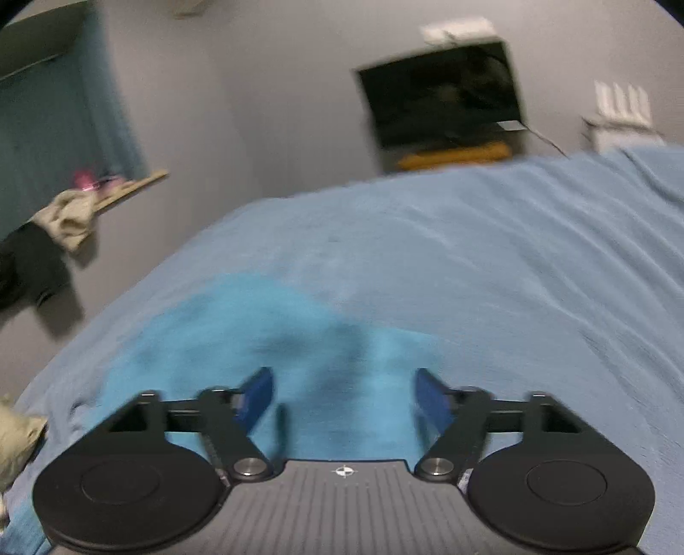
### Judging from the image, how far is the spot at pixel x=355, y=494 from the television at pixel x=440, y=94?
162.9 centimeters

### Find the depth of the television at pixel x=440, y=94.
123.1 centimeters

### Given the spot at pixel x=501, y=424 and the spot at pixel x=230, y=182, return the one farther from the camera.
the spot at pixel x=230, y=182

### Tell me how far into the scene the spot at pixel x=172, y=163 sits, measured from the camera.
177.2 centimeters

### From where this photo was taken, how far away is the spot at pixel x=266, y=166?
214.5 centimeters

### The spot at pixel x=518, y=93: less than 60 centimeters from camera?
no

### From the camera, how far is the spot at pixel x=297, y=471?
5.5 centimeters

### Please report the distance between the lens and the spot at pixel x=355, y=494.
5.0 centimeters

